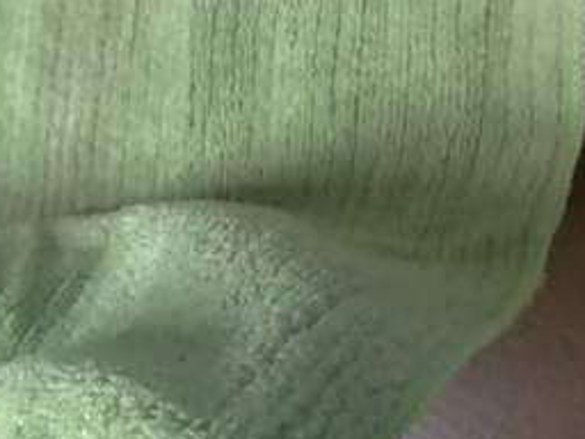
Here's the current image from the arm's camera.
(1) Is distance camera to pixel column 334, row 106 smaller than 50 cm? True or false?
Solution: True
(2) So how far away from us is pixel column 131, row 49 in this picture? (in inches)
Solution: It's 10.7 in away.
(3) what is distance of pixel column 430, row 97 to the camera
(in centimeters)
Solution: Approximately 22.7 cm.
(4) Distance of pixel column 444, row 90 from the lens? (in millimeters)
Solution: Roughly 226 mm.
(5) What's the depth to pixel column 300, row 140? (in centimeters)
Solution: That's 24.0 cm.
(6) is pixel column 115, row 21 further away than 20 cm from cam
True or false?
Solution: True
